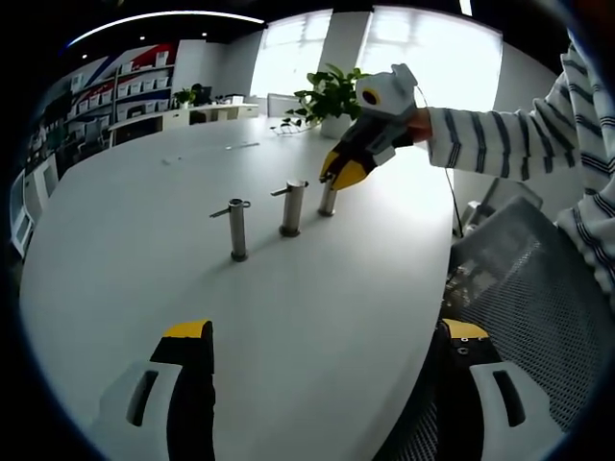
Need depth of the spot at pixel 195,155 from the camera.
The spot at pixel 195,155 is at a depth of 16.5 inches.
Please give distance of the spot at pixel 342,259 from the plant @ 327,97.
The actual distance between the spot at pixel 342,259 and the plant @ 327,97 is close to 30.6 inches.
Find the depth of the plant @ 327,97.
The estimated depth of the plant @ 327,97 from the camera is 28.1 inches.
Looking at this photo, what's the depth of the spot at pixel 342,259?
The depth at the spot at pixel 342,259 is 9.1 inches.
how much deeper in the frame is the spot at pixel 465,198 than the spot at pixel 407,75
Along the depth axis, the spot at pixel 465,198 lies beyond the spot at pixel 407,75 by 68.8 inches.
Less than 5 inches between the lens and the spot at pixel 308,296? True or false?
False
